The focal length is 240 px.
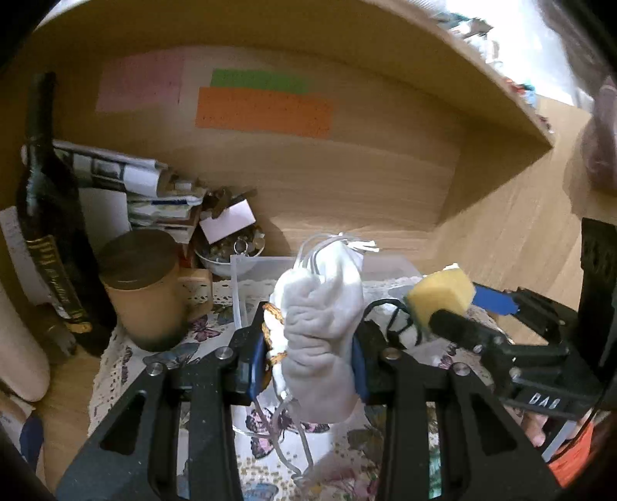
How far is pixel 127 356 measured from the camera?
0.189 m

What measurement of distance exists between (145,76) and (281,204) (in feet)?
1.017

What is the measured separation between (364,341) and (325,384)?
23 mm

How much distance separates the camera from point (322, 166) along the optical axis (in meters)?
0.371

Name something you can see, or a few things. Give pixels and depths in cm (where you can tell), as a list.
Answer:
- clear plastic box (247, 281)
- small bowl (231, 251)
- tan mug (147, 297): 17.0 cm
- white cloth pouch (324, 332): 8.1 cm
- dark bottle (50, 216)

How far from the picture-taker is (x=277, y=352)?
0.086 meters

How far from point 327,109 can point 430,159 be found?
0.242 meters

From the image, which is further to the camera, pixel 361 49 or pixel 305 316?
pixel 361 49

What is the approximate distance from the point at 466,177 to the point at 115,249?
60.3 centimetres

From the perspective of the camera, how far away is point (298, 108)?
0.307m

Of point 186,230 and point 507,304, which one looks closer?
point 507,304

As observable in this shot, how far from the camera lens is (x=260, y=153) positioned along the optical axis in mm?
331

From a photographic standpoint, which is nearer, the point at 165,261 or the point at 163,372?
the point at 163,372

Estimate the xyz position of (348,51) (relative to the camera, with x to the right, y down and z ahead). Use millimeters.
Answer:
(50, -245, 213)

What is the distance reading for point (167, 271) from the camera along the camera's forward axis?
0.604ft

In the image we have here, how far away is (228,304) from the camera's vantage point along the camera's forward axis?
296 mm

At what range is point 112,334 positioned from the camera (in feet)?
0.589

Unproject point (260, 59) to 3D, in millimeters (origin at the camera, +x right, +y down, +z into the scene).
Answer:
(-67, -266, 248)
